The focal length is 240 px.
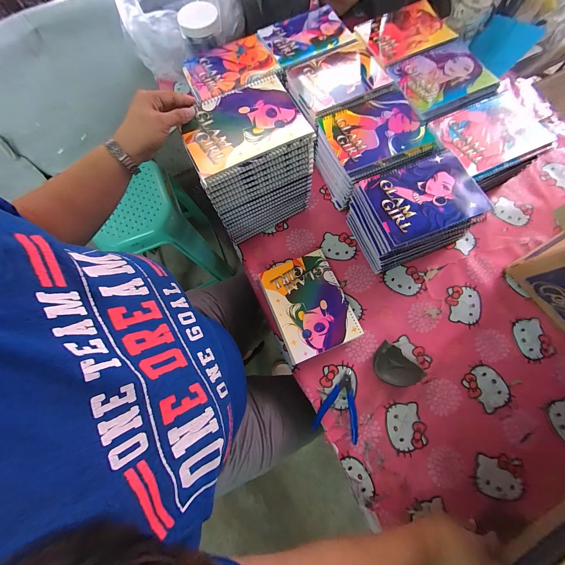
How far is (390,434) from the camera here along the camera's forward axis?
0.440 m

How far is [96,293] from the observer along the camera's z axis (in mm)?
223

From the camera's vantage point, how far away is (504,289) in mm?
502

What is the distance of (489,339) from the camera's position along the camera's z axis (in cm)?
47.8

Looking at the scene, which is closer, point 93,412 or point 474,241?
point 93,412

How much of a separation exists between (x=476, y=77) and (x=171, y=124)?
2.121ft

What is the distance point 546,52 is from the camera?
2.641 ft

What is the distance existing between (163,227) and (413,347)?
77.5cm

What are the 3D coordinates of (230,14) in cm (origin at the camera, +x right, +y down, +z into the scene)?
(-13.9, -71.8, 63.5)

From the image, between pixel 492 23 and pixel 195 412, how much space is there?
3.760 feet

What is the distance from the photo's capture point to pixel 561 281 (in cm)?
42.6

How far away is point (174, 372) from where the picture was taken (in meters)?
0.245

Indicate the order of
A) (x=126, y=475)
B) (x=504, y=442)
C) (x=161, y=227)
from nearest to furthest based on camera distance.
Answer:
(x=126, y=475) → (x=504, y=442) → (x=161, y=227)

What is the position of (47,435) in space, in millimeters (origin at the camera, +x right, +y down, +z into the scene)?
(-150, 98, 152)

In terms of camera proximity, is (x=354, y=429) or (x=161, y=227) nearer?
(x=354, y=429)

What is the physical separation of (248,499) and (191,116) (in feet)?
4.451

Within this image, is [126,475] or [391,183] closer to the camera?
[126,475]

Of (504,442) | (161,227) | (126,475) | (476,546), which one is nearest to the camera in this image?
(126,475)

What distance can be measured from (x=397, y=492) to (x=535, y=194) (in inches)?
27.95

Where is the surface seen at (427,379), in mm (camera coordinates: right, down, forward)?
(285, 191, 465)

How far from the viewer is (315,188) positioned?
593mm

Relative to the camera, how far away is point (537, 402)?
0.442 meters

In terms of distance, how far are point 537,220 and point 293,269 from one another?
0.568m
